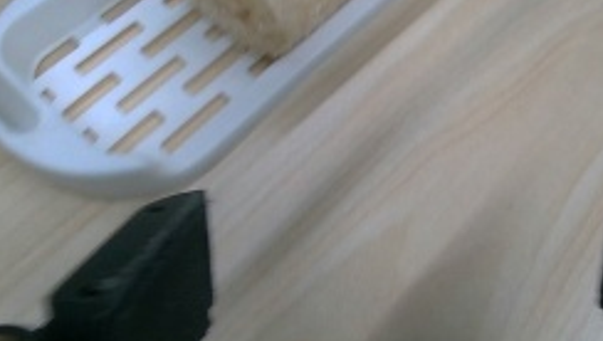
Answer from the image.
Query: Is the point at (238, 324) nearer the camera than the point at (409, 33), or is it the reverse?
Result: The point at (238, 324).
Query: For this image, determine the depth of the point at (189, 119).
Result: Approximately 14.9cm.
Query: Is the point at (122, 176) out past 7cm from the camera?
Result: Yes.
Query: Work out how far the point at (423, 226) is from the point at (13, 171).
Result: Approximately 10.7cm.
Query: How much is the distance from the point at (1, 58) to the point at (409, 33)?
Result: Approximately 10.8cm.
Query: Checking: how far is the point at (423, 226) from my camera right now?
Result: Approximately 13.4cm.
